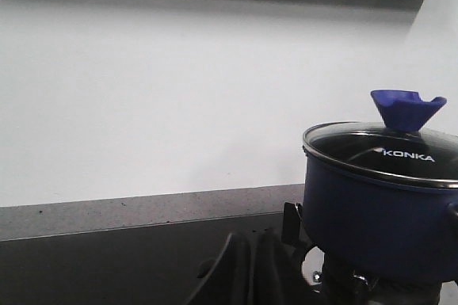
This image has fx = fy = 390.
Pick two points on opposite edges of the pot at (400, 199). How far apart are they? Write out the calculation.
True size: about 16.4 cm
Opposite edges: (404, 91), (404, 280)
Apparent size = 280 - 91 = 189 px
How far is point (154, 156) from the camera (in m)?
0.551
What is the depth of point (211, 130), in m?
0.564
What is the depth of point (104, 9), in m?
0.473
